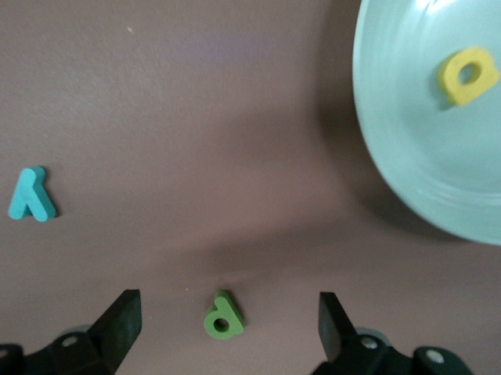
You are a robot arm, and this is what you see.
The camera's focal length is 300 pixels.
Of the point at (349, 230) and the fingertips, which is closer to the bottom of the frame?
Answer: The fingertips are closer to the bottom edge than the point at (349, 230).
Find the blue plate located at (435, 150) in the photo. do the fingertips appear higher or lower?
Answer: The fingertips are lower in the photo.
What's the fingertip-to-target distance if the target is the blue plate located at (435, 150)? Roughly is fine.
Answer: About 0.14 metres straight-line.
